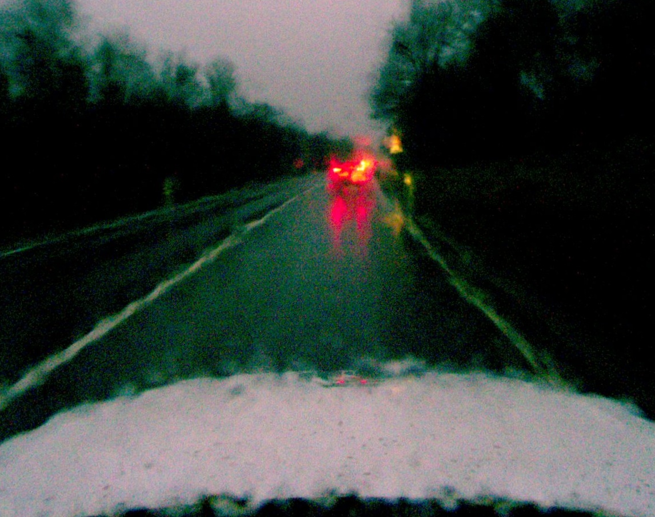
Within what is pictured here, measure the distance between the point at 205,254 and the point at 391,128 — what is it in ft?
89.5

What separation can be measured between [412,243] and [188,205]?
17.6m

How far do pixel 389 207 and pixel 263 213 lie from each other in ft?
67.5

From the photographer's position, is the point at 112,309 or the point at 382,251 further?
the point at 382,251

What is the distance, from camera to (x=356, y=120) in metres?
34.5

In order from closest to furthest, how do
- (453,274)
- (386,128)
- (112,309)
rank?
(112,309), (453,274), (386,128)

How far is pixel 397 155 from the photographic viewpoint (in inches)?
1372

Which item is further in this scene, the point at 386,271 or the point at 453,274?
the point at 386,271

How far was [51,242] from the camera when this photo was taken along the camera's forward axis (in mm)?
11546

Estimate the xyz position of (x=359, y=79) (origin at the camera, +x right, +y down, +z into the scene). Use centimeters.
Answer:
(208, -1120, 3388)

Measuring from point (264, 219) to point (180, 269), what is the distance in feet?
22.9

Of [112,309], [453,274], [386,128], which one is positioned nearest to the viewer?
[112,309]

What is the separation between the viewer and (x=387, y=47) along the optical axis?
32984 mm

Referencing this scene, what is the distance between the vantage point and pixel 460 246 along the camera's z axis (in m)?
9.98

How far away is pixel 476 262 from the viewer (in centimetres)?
835

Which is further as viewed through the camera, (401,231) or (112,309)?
(401,231)

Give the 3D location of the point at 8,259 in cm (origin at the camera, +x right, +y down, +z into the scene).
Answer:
(-563, -1, 1005)

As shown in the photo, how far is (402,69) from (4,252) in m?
28.0

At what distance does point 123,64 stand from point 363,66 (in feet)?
62.0

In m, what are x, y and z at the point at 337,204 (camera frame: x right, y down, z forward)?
(0.52, -2.52, 26.17)

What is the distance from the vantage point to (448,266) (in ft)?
26.5

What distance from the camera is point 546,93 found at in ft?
92.5

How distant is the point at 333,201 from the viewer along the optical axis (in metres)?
26.1
